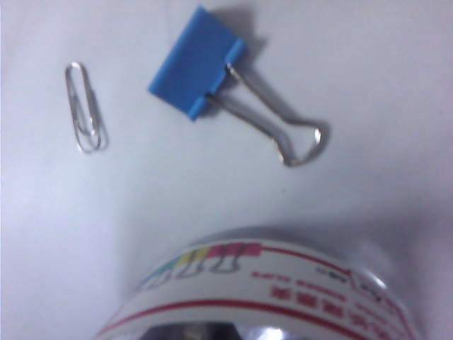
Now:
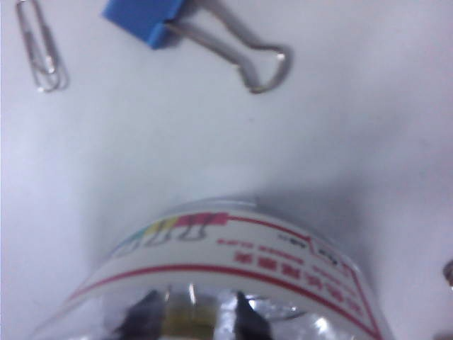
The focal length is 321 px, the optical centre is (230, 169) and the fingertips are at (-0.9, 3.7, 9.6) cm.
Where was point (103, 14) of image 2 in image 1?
[149, 90]
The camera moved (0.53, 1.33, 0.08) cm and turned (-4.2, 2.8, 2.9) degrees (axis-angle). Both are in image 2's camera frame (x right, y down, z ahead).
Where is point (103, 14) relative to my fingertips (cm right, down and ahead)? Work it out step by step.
Same point in image 1: (149, 90)
Lens distortion: small
Corrected for the turn = (149, 90) rotated by (4.2, -2.8, -2.9) degrees = (126, 68)
Parallax in y = 68 − 14 = 54 px
Pixels from centre = 68 − 169 = -101 px
Depth = (focal length × move down − pixels from centre × move ahead) ÷ parallax = (321 × 1.33 − (-101) × 0.08) ÷ 54 = (426.93 − (-8.08)) ÷ 54 = 435.01 ÷ 54 = 8.1 cm
Right of the camera = (x − centre x) × depth ÷ focal length = (103 − 230) × 8.1 ÷ 321 = -3.2 cm
Down from the camera = (y − centre y) × depth ÷ focal length = (14 − 169) × 8.1 ÷ 321 = -3.9 cm
Offset = (right, down, depth) − fingertips = (-3.2, -3.9, 8.1) − (-0.9, 3.7, 9.6) = (-2.3, -7.6, -1.5) cm
If I closed now, would that point be between the fingertips? no
